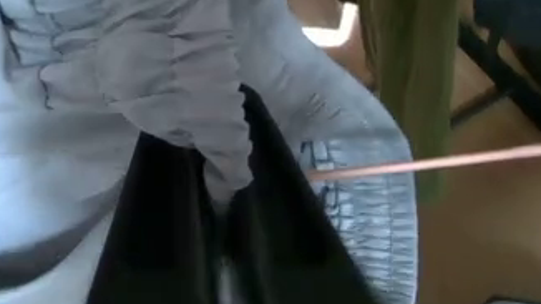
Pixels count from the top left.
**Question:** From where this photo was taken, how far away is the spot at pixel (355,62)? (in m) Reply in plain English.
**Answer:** The spot at pixel (355,62) appears at a camera distance of 1.315 m.

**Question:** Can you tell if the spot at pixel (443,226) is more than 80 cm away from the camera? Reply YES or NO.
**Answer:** YES.

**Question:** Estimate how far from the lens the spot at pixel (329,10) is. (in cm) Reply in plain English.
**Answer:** The range from the camera to the spot at pixel (329,10) is 127.6 cm.

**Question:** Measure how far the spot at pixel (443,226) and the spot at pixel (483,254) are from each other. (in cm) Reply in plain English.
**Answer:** The estimated distance from the spot at pixel (483,254) to the spot at pixel (443,226) is 8.8 cm.

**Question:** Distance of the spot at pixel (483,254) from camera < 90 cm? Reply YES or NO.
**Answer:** NO.

